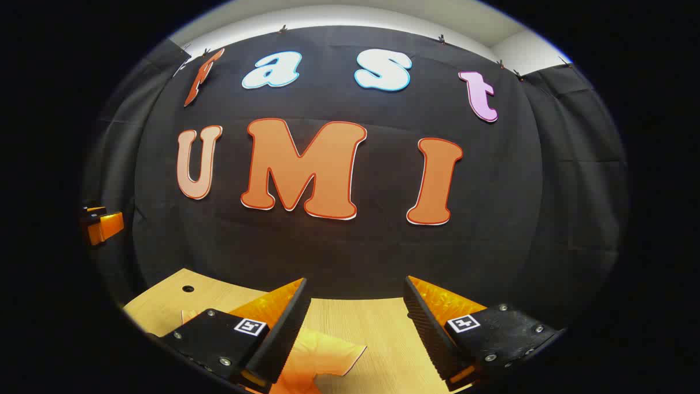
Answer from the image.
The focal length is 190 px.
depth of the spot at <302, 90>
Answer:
That's 0.493 m.
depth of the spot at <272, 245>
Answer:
That's 0.531 m.
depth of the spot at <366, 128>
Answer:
That's 0.507 m.
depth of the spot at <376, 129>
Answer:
That's 0.509 m.
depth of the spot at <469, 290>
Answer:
That's 0.610 m.
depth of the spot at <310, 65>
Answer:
That's 0.484 m.
